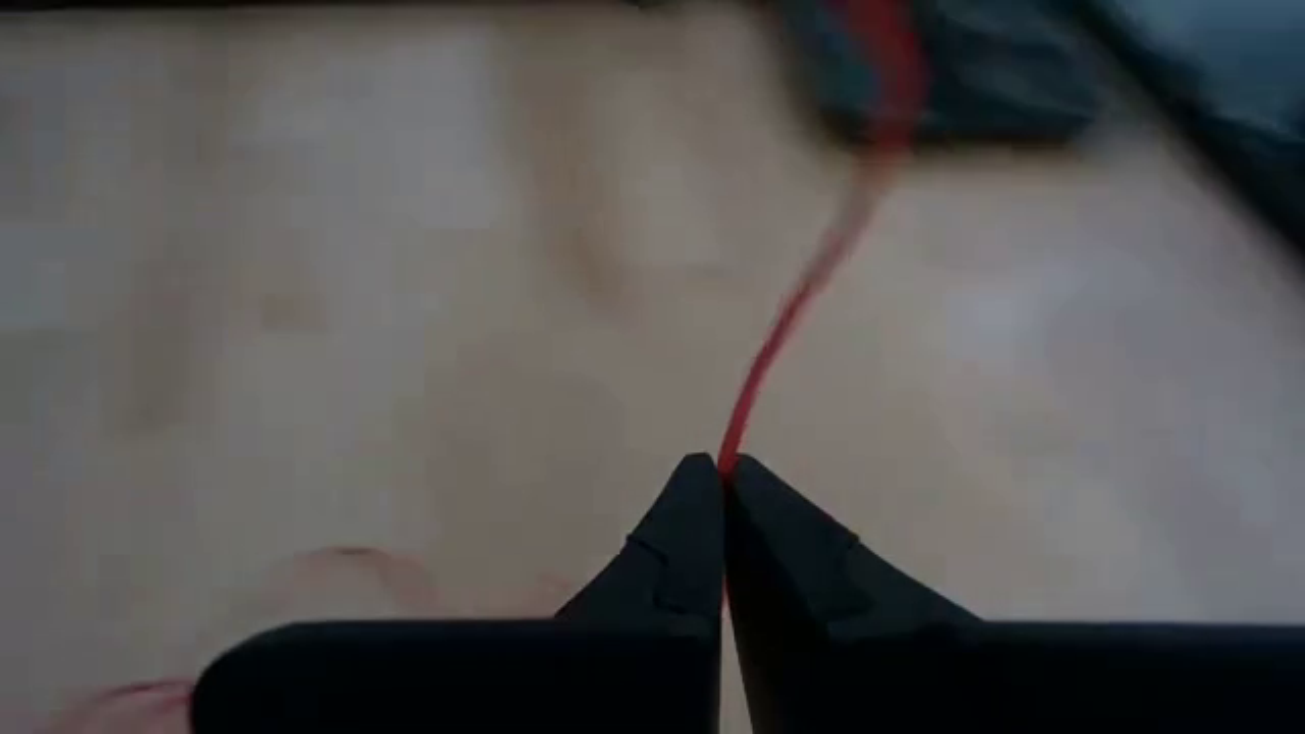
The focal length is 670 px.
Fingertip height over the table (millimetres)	126
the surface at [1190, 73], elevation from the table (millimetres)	24
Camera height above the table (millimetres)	227
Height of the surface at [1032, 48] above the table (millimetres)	21
